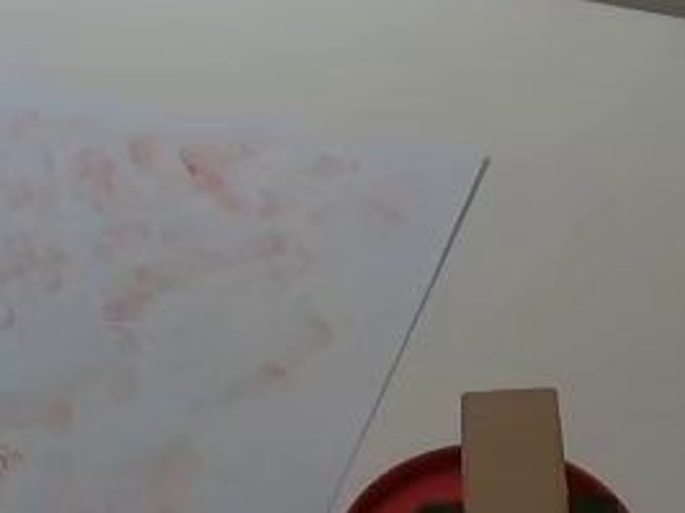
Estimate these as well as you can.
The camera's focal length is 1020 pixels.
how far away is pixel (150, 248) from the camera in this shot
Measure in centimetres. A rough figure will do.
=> Pixel (150, 248) appears at a camera distance of 30 centimetres.
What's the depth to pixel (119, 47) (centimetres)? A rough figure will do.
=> From where the picture was taken, pixel (119, 47) is about 41 centimetres away.
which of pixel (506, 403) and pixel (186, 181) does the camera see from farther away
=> Comparing pixel (186, 181) and pixel (506, 403), the more distant object is pixel (186, 181).
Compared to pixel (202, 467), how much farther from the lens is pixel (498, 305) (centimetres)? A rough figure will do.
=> Pixel (498, 305) sits deeper in the scene than pixel (202, 467), by 4 centimetres.
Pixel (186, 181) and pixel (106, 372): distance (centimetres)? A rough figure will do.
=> The distance from pixel (186, 181) to pixel (106, 372) is 9 centimetres.
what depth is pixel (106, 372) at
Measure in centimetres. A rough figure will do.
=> The distance from the camera to pixel (106, 372) is 26 centimetres.
